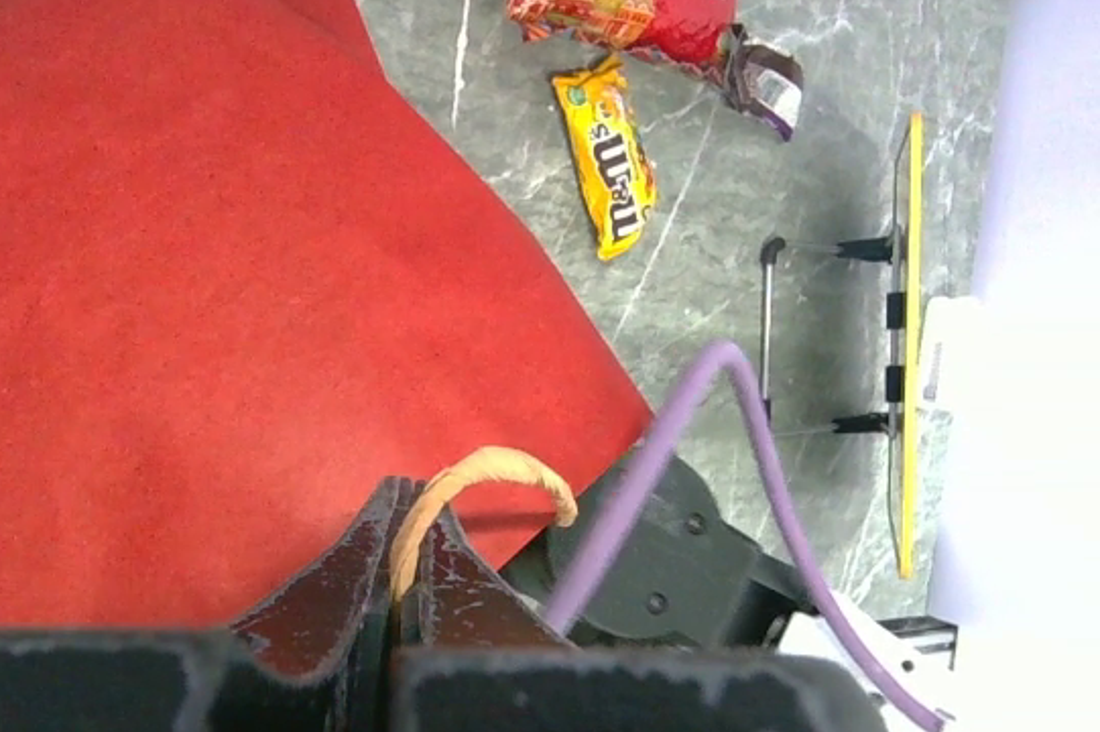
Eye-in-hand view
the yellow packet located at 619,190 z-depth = 50.7cm
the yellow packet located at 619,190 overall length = 11.3cm
